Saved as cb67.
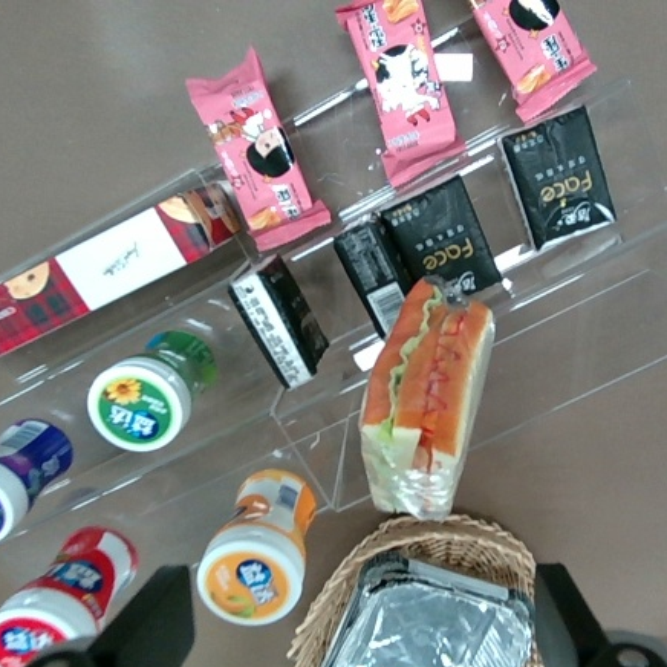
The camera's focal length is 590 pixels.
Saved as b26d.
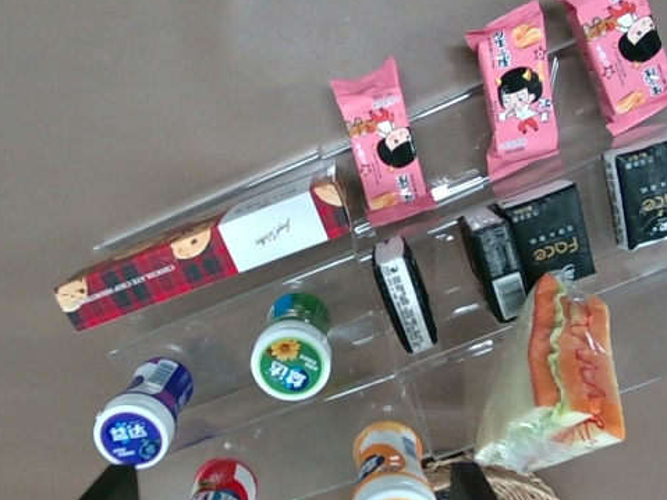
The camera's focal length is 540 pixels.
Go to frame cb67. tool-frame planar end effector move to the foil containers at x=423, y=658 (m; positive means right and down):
[+0.023, +0.260]
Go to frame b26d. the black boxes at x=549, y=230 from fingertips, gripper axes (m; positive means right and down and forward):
[+0.163, -0.061, +0.238]
